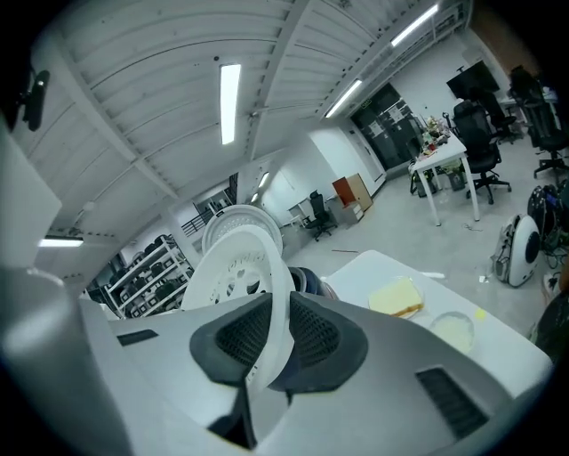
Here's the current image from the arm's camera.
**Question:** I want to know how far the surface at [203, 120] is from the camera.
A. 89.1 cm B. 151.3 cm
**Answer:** B.

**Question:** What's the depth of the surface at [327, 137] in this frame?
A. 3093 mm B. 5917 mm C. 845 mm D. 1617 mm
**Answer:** A.

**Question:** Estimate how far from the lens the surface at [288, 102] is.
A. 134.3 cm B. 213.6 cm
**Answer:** B.

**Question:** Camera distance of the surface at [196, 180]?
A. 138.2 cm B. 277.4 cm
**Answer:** B.

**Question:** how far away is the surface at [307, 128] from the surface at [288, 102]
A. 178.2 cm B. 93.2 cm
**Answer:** B.

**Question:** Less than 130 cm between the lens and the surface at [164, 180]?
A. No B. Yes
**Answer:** A.

